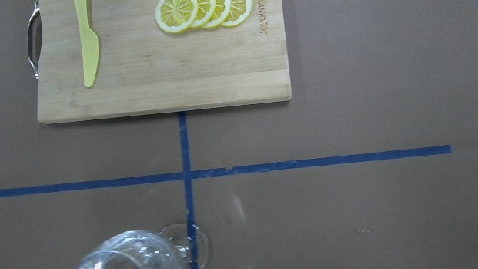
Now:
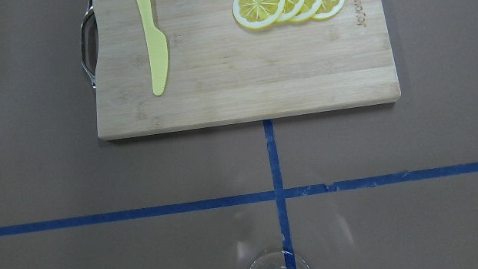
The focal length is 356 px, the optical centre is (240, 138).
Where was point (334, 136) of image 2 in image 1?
[236, 127]
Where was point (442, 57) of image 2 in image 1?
[333, 62]
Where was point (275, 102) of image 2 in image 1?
[185, 97]
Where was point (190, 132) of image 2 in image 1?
[116, 120]
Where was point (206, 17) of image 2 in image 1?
[133, 20]
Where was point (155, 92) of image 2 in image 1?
[85, 85]
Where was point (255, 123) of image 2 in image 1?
[170, 114]
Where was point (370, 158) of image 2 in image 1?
[264, 147]
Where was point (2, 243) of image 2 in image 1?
out of view
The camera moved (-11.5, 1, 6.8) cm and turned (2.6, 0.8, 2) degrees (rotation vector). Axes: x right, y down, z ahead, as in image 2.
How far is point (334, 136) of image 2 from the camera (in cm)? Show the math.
In image 1: (236, 127)
Lens distortion: small
Corrected for the turn = (236, 127) rotated by (-2.6, -0.8, -2) degrees = (231, 143)
Disparity in x = 231 − 334 = -103 px
Pixels from centre = 231 − 240 = -9 px
Depth = (focal length × move right − pixels from centre × move ahead) / disparity = (356 × (-11.5) − (-9) × 6.8) / (-103) = (-4094 − (-61.2)) / (-103) = -4032.8 / (-103) = 39.2 cm
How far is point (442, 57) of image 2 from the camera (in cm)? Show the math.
In image 1: (333, 62)
Lens distortion: small
Corrected for the turn = (333, 62) rotated by (-2.6, -0.8, -2) degrees = (325, 76)
Disparity in x = 325 − 442 = -117 px
Pixels from centre = 325 − 240 = 85 px
Depth = (focal length × move right − pixels from centre × move ahead) / disparity = (356 × (-11.5) − 85 × 6.8) / (-117) = (-4094 − 578) / (-117) = -4672 / (-117) = 39.9 cm
